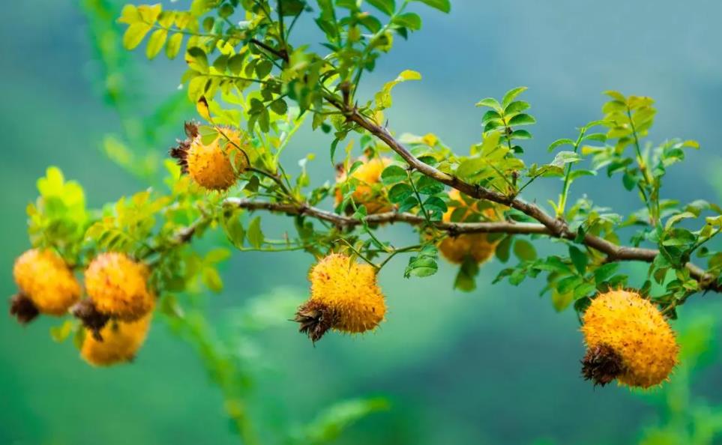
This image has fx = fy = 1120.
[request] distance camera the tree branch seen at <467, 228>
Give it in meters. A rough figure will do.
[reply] Maybe 0.42 m.
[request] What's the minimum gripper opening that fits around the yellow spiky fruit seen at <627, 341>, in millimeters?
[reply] Probably around 36 mm.
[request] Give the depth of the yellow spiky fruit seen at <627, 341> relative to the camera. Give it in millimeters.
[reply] It's about 373 mm away.
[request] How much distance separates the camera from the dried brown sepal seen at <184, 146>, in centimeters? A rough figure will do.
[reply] The depth is 41 cm.
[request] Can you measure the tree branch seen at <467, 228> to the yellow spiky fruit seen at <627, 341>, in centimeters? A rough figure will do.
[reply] Around 8 cm.
